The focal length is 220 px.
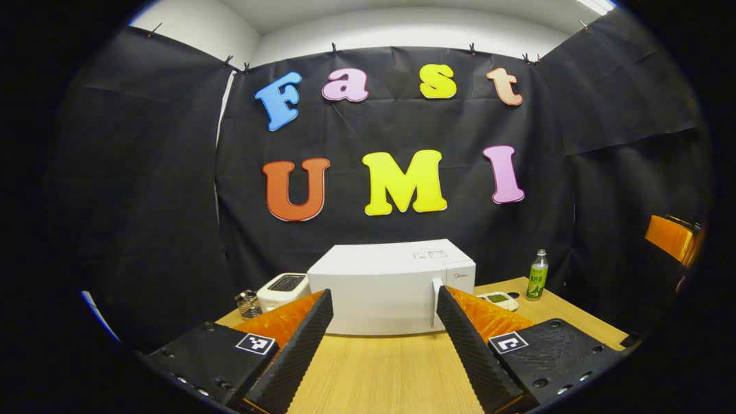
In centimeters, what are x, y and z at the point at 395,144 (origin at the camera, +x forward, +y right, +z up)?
(92.7, 11.7, 31.3)

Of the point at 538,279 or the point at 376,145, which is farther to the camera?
the point at 376,145

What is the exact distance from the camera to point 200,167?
2.563ft

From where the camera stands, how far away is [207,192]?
0.825 metres

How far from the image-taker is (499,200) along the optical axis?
34.39 inches

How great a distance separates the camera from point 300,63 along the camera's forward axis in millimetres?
928

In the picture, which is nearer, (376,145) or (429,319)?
(429,319)

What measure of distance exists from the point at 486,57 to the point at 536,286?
140.5 centimetres

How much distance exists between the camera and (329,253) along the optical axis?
66.9 centimetres

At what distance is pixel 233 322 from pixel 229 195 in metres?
0.646

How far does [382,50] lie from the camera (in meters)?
0.916

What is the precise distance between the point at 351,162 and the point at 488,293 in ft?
2.703

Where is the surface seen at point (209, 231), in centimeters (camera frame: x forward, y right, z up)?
(81.4, -73.2, -13.9)

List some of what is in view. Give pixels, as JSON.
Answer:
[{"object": "door handle", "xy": [435, 302]}, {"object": "wooden table", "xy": [375, 386]}]

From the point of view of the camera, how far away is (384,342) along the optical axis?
0.465 metres

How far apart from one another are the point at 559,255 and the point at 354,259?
1.087 m

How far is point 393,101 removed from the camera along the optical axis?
0.922 meters
